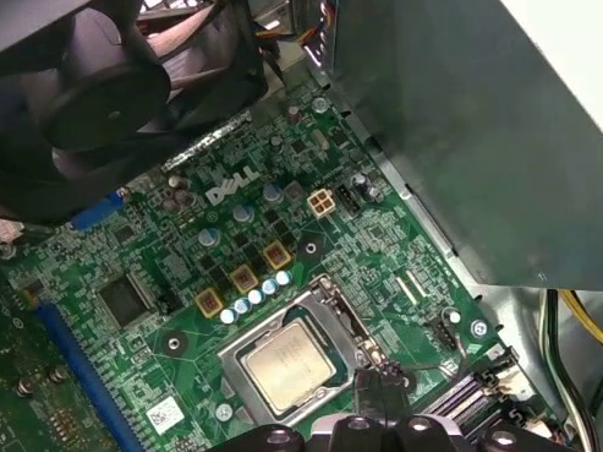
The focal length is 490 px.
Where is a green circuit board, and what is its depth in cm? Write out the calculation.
Location: (186, 232)
Edges: (112, 395), (409, 209)
Span in pixels = sqrt((409 - 112)^2 + (395 - 209)^2) = 350 px
Actual span ≈ 16.0 cm
Distance from the camera = focal length * actual span / span in pixels = 490 * 16.0 / 350 = 22.4 cm
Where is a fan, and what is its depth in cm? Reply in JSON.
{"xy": [77, 101], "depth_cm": 12.2}
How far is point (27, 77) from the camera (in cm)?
11.8
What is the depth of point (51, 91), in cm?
11.8
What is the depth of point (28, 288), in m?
0.217
